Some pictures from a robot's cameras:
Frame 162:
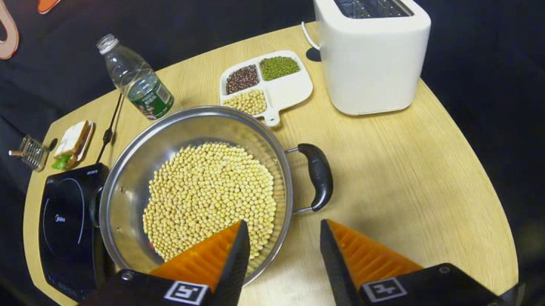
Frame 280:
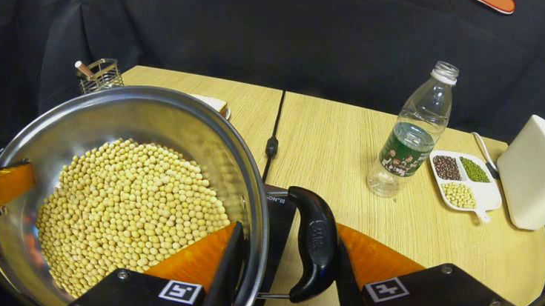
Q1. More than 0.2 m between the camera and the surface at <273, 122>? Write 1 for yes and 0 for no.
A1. 1

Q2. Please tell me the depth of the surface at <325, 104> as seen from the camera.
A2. 0.528 m from the camera.

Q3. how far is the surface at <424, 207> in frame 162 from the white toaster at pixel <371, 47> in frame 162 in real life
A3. That's roughly 0.225 m.

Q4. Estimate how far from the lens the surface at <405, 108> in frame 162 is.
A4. That's 0.320 m.

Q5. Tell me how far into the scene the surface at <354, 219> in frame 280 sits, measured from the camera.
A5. The surface at <354, 219> in frame 280 sits about 0.300 m away.

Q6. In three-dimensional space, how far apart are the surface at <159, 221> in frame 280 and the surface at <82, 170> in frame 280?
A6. 0.110 m

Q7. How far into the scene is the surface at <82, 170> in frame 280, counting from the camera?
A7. 0.188 m, roughly.

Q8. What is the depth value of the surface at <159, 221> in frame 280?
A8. The camera is 0.179 m from the surface at <159, 221> in frame 280.

